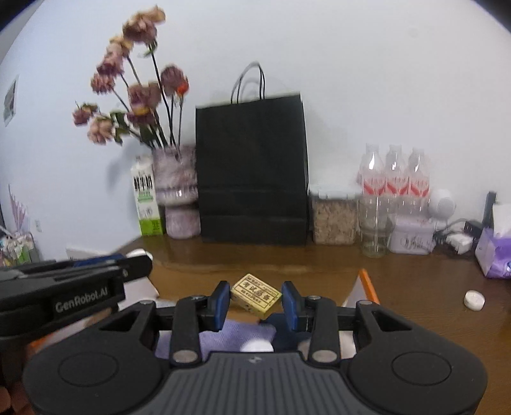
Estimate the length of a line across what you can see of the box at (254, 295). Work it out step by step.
Actual span ~ 2.0 cm
Opposite edges: (246, 309), (263, 281)
Span in the image = sqrt((263 - 246)**2 + (309 - 281)**2) = 33 px
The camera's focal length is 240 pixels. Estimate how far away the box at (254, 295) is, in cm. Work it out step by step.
Depth = focal length * actual span / span in the image = 240 * 2.0 / 33 = 14.5 cm
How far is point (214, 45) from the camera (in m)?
0.499
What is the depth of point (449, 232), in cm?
45.4
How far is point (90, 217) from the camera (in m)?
0.848
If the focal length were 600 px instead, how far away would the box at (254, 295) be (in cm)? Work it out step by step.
Depth = focal length * actual span / span in the image = 600 * 2.0 / 33 = 36.4 cm
